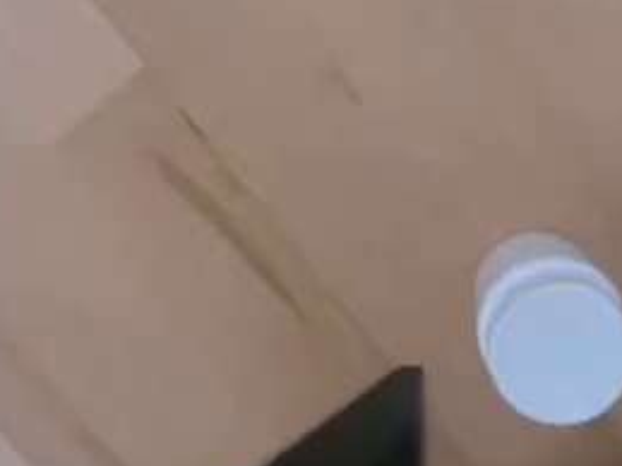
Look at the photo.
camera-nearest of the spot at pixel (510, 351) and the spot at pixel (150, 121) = the spot at pixel (510, 351)
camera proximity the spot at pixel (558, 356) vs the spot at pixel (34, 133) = the spot at pixel (558, 356)
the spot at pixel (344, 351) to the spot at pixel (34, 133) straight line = 0.12 m
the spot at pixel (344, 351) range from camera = 0.26 m
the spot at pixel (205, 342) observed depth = 0.27 m
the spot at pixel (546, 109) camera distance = 0.23 m
